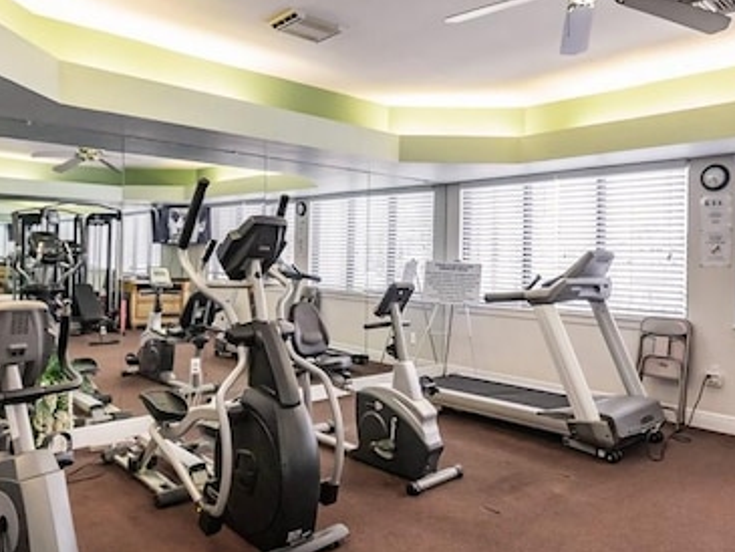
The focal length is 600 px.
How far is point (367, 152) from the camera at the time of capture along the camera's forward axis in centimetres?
540

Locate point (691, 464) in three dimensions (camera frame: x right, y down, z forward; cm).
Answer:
(224, 130, 404)

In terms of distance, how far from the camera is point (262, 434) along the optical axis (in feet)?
8.98

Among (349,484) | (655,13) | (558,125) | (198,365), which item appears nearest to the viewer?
(655,13)

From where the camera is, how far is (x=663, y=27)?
361 cm

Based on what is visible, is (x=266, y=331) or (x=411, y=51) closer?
(x=266, y=331)

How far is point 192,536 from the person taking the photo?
9.83 feet

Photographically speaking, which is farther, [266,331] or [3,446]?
[3,446]

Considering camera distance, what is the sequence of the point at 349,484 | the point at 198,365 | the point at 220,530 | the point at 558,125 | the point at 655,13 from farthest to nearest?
the point at 558,125
the point at 198,365
the point at 349,484
the point at 220,530
the point at 655,13

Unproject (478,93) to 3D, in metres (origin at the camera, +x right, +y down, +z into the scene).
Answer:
(1.00, -1.62, 5.27)

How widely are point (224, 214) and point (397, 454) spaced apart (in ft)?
7.87

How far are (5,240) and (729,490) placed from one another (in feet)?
16.2

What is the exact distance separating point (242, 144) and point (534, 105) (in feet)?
8.98

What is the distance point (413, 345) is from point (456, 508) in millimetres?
3652

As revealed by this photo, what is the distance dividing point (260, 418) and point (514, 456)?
224 centimetres

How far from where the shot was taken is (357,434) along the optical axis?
4226 millimetres

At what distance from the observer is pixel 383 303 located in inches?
170

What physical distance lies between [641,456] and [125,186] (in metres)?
4.36

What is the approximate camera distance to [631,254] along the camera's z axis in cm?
550

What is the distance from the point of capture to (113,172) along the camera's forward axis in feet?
15.3

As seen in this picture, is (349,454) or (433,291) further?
(433,291)

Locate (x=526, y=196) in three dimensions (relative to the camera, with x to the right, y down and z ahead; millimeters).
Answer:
(1716, -852, 6329)

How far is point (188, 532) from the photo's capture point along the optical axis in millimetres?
3041
